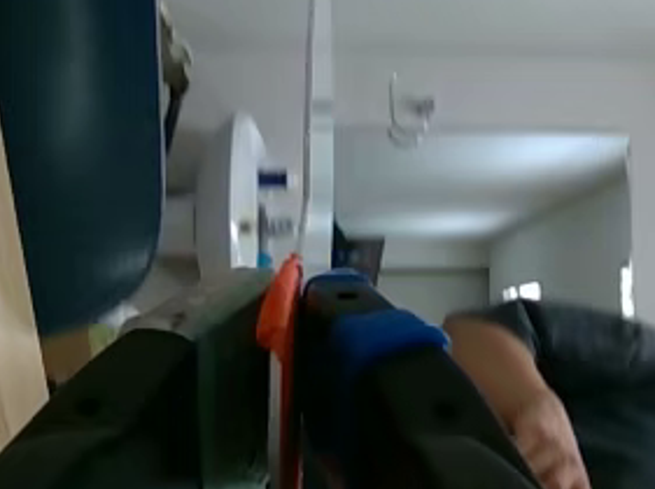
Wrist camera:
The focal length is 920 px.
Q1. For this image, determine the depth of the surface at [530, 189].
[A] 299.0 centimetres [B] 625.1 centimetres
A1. A

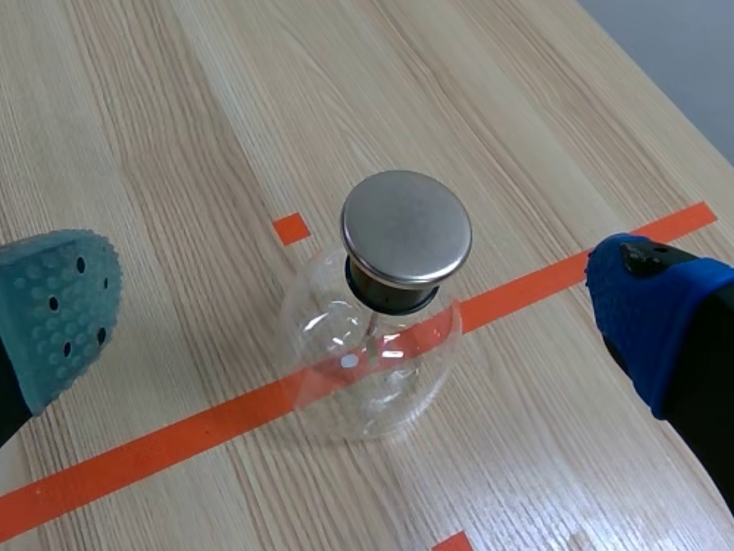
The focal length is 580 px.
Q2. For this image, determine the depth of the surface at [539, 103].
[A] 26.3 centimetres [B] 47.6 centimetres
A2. B

